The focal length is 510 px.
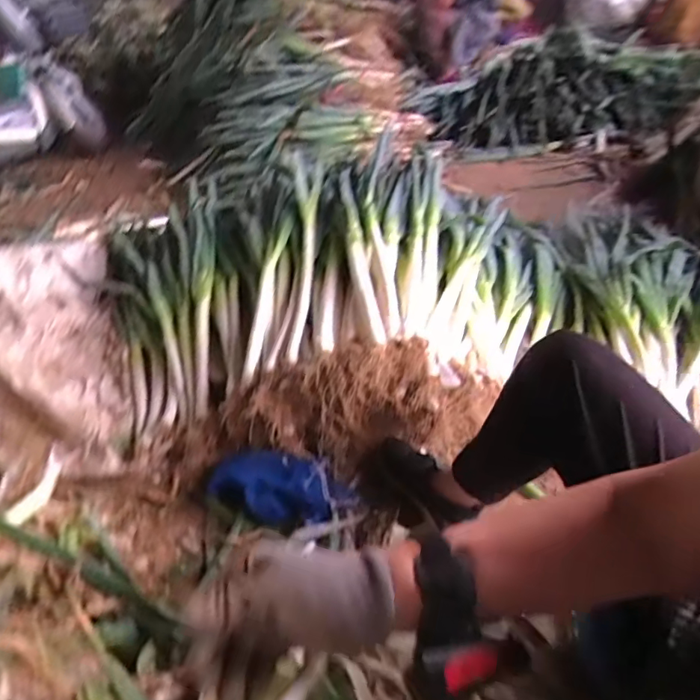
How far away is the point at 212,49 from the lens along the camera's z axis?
2.288m

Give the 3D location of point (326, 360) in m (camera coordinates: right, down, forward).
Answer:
(-0.043, 0.020, 0.942)

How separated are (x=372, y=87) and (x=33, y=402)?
71.95 inches

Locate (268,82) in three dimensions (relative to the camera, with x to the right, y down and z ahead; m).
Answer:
(-0.326, -1.065, 2.050)

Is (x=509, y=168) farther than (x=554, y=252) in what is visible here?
Yes

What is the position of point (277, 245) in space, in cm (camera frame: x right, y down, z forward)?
(-17.1, -24.7, 121.7)

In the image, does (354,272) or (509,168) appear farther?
(509,168)

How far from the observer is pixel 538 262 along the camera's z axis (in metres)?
1.367

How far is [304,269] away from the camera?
1.146 meters

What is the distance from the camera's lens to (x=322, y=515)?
2.883 ft

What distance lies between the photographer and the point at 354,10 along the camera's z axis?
2446mm

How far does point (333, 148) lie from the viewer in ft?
6.700

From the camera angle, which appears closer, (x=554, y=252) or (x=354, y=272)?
(x=354, y=272)

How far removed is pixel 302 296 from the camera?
1126 millimetres

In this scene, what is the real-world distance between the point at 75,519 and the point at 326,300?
0.611 meters

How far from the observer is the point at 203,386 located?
1.121 m

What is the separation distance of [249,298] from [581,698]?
943 millimetres

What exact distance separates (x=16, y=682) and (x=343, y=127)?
1962 mm

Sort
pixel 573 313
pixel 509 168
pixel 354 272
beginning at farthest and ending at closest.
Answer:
pixel 509 168
pixel 573 313
pixel 354 272

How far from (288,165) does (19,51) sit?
1.518 metres

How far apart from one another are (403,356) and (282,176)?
772 millimetres

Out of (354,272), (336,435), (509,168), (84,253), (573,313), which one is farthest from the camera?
(509,168)

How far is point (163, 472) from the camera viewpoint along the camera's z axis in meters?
1.021
